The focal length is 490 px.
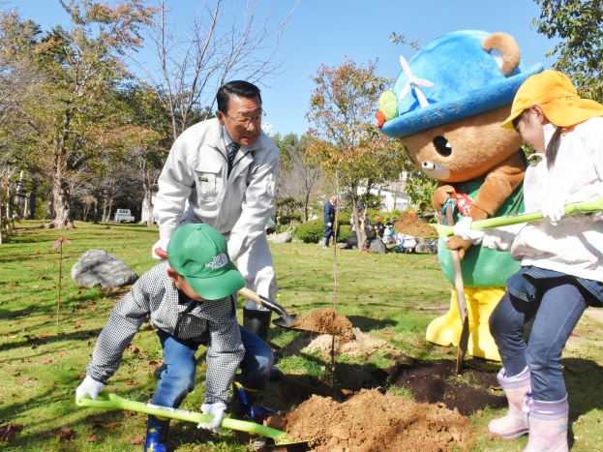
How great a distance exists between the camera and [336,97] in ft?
54.9

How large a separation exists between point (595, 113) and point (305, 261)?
10.5 metres

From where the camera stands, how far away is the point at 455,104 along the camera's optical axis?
3.86 m

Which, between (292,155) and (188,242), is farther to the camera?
(292,155)

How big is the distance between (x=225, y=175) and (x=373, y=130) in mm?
12017

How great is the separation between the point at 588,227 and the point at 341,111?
49.4ft

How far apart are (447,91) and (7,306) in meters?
6.20

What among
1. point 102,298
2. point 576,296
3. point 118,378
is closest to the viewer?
point 576,296

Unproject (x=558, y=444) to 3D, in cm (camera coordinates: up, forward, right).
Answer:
(-106, 236, 125)

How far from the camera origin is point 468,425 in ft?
9.40

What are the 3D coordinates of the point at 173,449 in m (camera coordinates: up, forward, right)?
(-1.23, 2.73, -0.70)

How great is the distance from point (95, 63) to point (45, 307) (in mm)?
19218

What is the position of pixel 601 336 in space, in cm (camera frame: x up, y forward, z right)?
(-115, 506, 313)

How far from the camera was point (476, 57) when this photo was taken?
3.99 meters

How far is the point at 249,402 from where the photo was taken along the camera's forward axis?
3.04 meters

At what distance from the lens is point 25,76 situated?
1622 cm

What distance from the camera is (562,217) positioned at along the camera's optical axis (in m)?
2.17

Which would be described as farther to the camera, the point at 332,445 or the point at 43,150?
the point at 43,150

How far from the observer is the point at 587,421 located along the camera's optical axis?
2.93 m

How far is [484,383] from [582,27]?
287 inches

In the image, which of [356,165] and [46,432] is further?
[356,165]

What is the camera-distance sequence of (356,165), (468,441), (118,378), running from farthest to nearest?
(356,165)
(118,378)
(468,441)

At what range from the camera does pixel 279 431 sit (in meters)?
2.59
